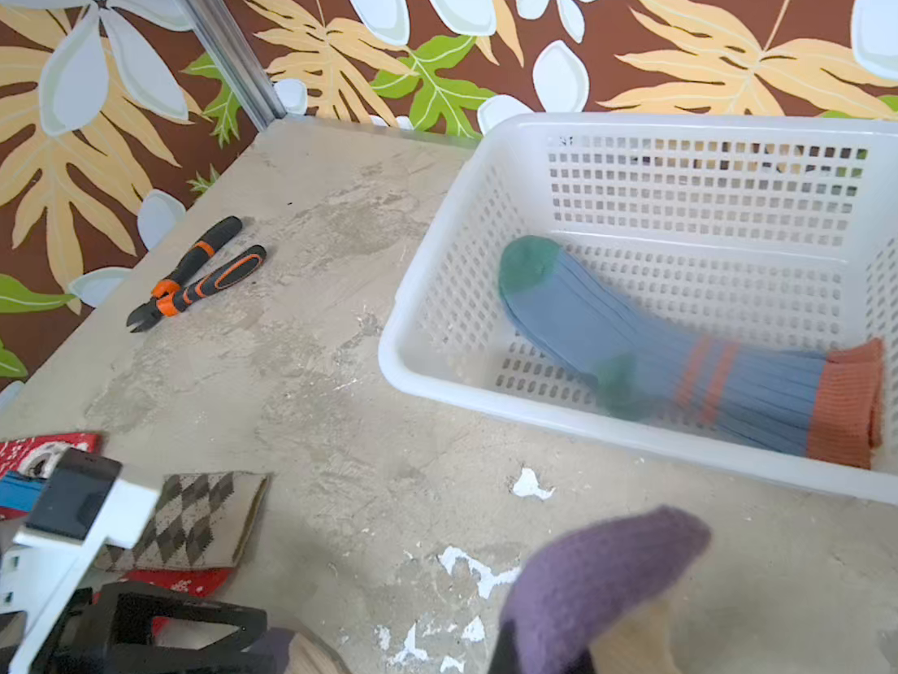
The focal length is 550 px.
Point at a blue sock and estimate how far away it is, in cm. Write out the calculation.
Position in the image: (665, 358)
Opposite edges: (501, 303), (878, 419)
Size in pixels = sqrt((878 - 501)^2 + (419 - 303)^2) = 394 px
Real size ≈ 28.3 cm
Depth = focal length * real size / size in pixels = 550 * 28.3 / 394 = 39.5 cm
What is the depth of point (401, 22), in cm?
60.5
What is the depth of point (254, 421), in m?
0.493
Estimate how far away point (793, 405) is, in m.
0.378
